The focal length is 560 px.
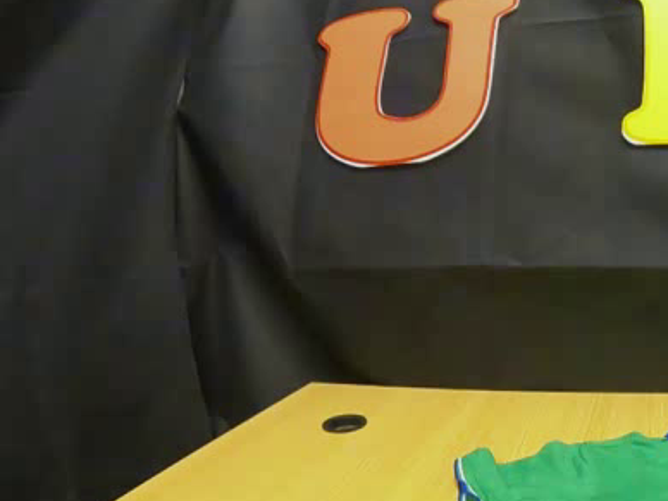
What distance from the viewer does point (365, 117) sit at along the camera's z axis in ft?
2.52

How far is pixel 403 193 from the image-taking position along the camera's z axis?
0.72m

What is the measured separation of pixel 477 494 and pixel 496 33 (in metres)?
0.63

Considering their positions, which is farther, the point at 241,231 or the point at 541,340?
the point at 241,231

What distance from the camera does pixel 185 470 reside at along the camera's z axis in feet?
1.72

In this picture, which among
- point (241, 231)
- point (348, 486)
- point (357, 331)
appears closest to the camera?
point (348, 486)

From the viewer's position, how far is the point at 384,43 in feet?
2.52

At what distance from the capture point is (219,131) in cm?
88.2

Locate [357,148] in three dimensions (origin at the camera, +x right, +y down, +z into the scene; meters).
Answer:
(0.023, -0.157, 0.768)

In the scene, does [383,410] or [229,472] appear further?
[383,410]

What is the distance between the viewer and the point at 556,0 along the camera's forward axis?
0.63 metres

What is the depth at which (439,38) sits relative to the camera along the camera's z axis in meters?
0.72

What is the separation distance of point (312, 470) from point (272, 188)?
0.48 m

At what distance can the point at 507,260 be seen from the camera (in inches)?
24.87

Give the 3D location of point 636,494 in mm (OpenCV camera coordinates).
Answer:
(214, 210, 328)

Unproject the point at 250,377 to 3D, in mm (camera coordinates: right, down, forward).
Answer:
(-147, 217, 881)

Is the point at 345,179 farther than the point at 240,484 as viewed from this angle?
Yes

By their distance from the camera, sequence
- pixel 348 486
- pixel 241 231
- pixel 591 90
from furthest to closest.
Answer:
pixel 241 231 → pixel 591 90 → pixel 348 486

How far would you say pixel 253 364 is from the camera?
2.871 ft

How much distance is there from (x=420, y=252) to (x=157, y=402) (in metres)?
0.51

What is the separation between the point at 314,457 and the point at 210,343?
431mm

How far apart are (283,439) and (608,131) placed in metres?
0.54

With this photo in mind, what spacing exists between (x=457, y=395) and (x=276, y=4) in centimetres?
77.1
